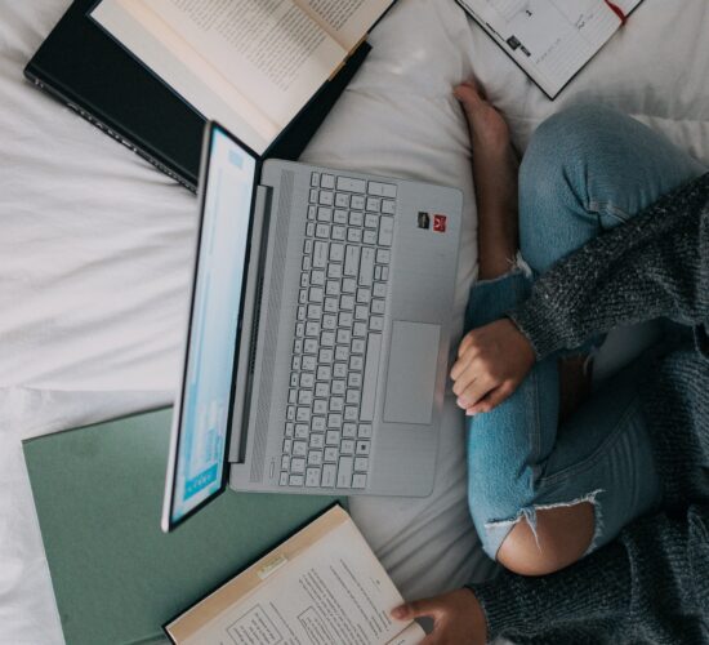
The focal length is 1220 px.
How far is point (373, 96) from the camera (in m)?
1.365
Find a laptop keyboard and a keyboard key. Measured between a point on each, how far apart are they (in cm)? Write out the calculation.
Laptop keyboard: pixel (338, 333), depth ≈ 130.5 cm
Keyboard key: pixel (370, 377), depth ≈ 131.6 cm
Difference across the image ≈ 5.9 cm
Depth difference = 131.6 - 130.5 = 1.1 cm
Total distance = √(difference across the image² + depth difference²) = √(5.9² + 1.1²) = 6.0 cm
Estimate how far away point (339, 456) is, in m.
1.318
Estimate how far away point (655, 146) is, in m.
1.311
